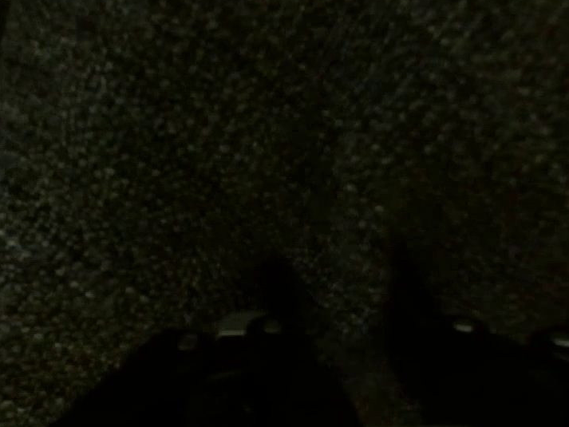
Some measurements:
What's the depth to the spot at 245,210 (centimeters)? Roughly is fine. Number only.
14

I'd like the distance from the camera to the spot at 389,36. Give it in centimeters. Roughly is fine. Number only.
13

the camera and the spot at 378,73 more than 9.2 centimeters apart? (Y/N)
Y

does the spot at 108,278 exceed 9.3 centimeters in distance from the camera
(Y/N)
Y

what is distance of the spot at 105,17 to the camera
Give it in centimeters. Roughly is fine. Number only.
13

